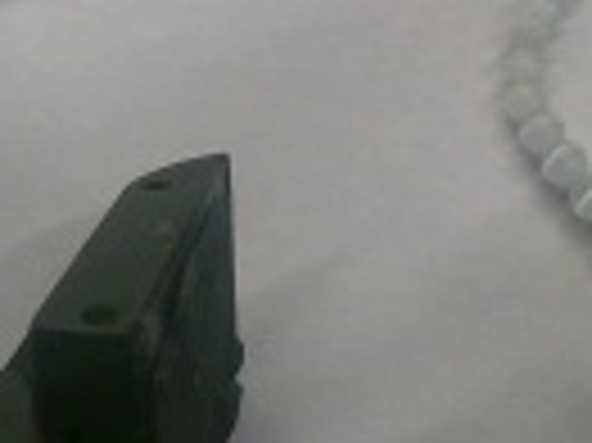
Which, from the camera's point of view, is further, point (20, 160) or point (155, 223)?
point (20, 160)

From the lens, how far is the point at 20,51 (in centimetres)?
13.5

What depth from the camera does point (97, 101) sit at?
0.130m

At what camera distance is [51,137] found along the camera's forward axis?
0.418ft

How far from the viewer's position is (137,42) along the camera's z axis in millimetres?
136

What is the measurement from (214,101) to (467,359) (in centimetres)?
4.8

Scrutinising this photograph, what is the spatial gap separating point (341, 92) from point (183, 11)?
26 mm

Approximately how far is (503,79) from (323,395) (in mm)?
53

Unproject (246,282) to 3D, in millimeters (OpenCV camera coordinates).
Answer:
(-6, 7, 117)

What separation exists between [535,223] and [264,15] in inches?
1.91

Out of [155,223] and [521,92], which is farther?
[521,92]

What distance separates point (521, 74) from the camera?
133mm

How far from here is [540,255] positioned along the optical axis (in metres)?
0.120

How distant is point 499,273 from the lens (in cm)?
11.8

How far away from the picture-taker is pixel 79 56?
134 millimetres

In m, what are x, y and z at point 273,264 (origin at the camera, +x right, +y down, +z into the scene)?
(-0.002, 0.005, 0.118)

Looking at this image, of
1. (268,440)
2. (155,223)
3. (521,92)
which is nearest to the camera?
(155,223)

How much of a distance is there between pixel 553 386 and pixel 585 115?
0.041 meters

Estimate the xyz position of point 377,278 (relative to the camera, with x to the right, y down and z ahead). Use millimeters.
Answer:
(10, 7, 118)

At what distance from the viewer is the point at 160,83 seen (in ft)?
0.434

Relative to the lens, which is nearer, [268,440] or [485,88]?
[268,440]

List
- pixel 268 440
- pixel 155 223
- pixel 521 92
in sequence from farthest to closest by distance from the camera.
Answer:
pixel 521 92, pixel 268 440, pixel 155 223

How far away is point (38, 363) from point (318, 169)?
6.3 centimetres
